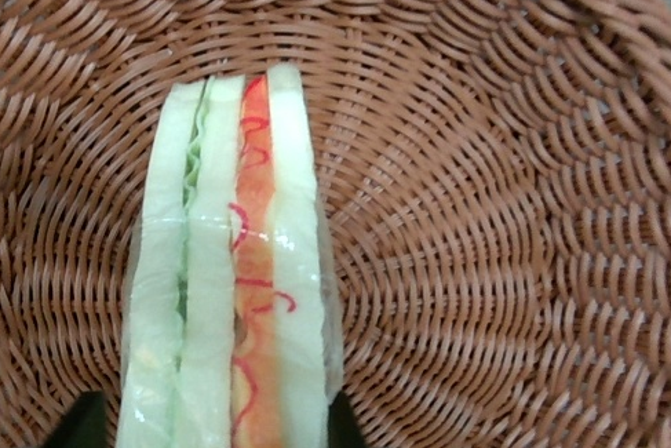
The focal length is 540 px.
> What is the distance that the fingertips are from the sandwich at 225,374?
51 mm from the fingertips.
